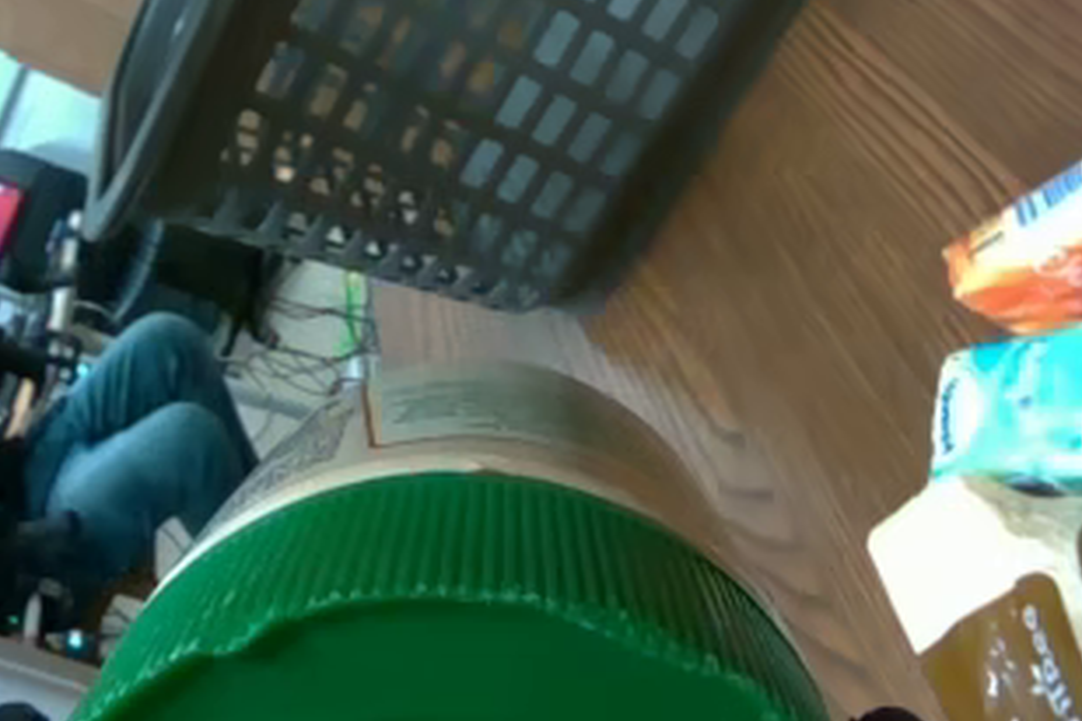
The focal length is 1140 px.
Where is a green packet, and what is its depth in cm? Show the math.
Location: (1048, 425)
Edge pixels: (1053, 334), (1053, 491)
Apparent size = 491 - 334 = 157 px
Real size ≈ 5.2 cm
Distance = focal length · real size / apparent size = 1140 · 5.2 / 157 = 37.8 cm
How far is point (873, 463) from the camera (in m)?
0.453
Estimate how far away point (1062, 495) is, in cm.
35.7
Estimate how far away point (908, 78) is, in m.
0.514
